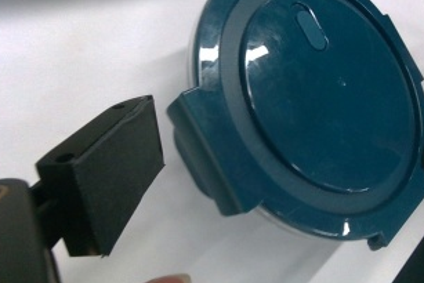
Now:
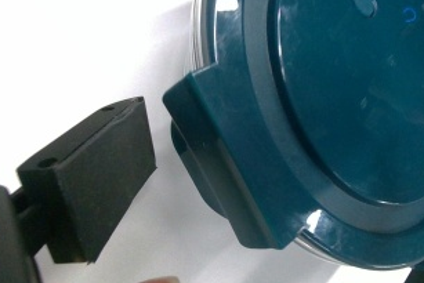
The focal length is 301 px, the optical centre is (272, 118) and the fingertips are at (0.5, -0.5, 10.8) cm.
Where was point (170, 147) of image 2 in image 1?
[175, 150]
